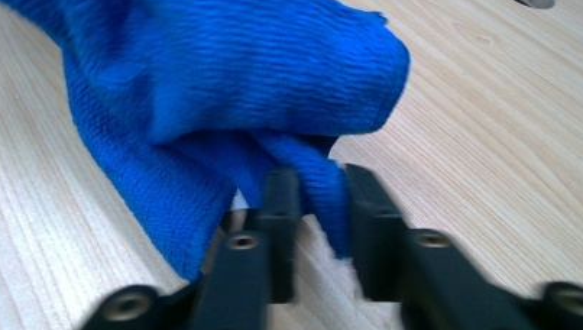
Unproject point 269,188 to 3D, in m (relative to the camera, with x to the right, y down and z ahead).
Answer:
(-0.006, 0.006, 0.083)

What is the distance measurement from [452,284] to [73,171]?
0.475ft

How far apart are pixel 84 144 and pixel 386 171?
0.14m

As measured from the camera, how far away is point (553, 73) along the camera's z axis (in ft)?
0.70

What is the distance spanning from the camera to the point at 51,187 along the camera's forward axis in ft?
0.42

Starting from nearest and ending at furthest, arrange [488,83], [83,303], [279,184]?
[279,184], [83,303], [488,83]

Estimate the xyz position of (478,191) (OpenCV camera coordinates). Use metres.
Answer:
(0.093, 0.013, 0.155)

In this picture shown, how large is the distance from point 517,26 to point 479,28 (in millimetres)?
35

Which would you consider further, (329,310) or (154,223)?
(329,310)

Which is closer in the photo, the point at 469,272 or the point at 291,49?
the point at 469,272

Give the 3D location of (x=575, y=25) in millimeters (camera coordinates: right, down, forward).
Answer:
(224, -110, 249)

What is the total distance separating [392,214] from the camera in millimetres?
72

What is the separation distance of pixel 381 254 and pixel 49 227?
0.12 meters

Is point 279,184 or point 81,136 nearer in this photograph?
point 279,184

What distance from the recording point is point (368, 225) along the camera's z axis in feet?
0.24

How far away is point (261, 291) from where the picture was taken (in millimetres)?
54

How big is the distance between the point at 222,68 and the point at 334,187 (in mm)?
46

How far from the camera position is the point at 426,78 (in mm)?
192

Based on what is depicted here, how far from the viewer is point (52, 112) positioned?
0.15 m

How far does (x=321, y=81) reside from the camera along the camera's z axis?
0.09 meters

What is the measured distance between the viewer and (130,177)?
109 mm

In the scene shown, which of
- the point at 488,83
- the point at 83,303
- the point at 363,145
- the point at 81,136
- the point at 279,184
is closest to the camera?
the point at 279,184
